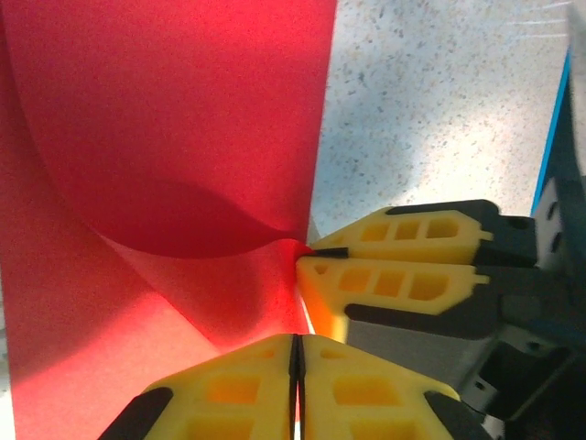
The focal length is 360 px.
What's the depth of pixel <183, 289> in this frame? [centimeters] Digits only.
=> 10.9
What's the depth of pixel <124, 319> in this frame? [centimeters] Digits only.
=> 9.8
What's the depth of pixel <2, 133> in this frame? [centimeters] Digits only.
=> 7.1
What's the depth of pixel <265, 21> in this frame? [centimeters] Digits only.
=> 10.8
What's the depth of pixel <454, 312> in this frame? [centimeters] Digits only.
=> 9.1
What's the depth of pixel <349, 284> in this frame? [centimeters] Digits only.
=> 11.8
